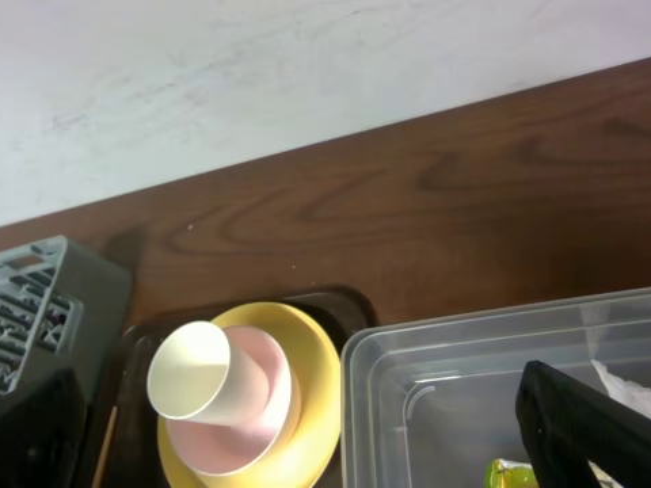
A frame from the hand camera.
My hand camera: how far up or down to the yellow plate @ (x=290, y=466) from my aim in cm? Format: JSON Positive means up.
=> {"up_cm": -23.2}
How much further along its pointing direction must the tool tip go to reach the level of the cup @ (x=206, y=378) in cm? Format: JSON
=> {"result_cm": 18.8}
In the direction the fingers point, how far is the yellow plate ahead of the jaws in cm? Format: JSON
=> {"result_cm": 16.8}
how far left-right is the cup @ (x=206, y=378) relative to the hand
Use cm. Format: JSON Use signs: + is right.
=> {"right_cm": -6.6}
